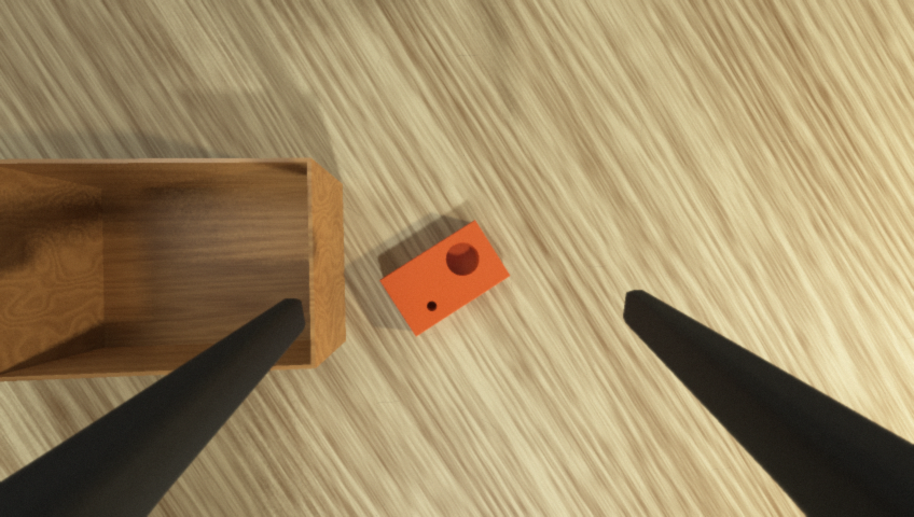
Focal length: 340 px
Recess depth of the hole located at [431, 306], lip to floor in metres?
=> Around 0.010 metres.
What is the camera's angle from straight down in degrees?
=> Around 4°.
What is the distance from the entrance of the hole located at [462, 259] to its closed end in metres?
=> Around 0.013 metres.
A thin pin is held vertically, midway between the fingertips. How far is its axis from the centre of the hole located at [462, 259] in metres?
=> Around 0.018 metres.
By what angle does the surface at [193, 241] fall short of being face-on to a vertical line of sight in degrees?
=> Around 0°.
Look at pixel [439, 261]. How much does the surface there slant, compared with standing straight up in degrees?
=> Around 90°.
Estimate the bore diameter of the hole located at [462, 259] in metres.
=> Around 0.019 metres.
